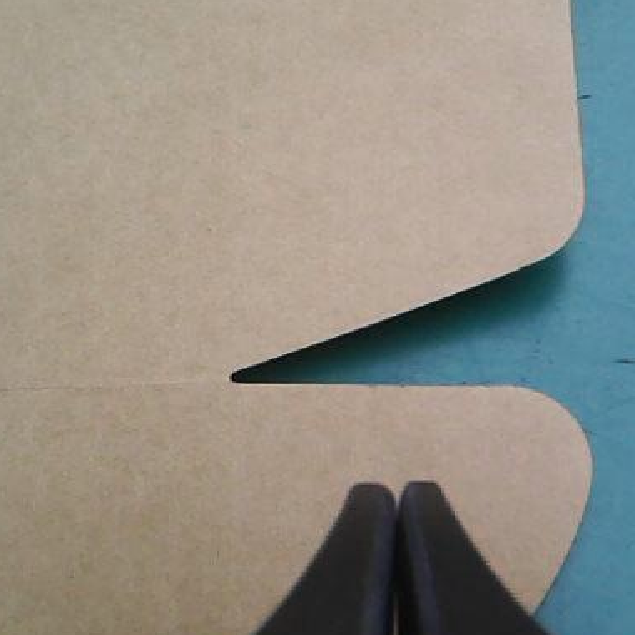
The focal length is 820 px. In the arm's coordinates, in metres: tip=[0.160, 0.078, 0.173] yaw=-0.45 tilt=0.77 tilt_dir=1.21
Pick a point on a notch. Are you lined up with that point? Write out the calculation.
Notch: at (350, 365)
Going straight down, the gripper lands at: (416, 600)
Offset right in the image ≈ -0.019 m
Offset up in the image ≈ 0.062 m
Image right, in the arm's axes = (cos(yaw), sin(yaw)) = (cos(-0.45), sin(-0.45)) = (0.900, -0.435)
Image up, in the arm's axes = (-sin(yaw), cos(yaw)) = (0.435, 0.900)
Move = offset right × image right + offset up × image up = -0.019 × (0.900, -0.435) + 0.062 × (0.435, 0.900) = (0.010, 0.064) m
New position = tip + move = (0.160, 0.078) + (0.010, 0.064) = (0.170, 0.142) m
Distance to move = √(0.010² + 0.064²) = 0.065 m
Lined up (within 0.02 m)? 0.065 ≥ 0.02, so no
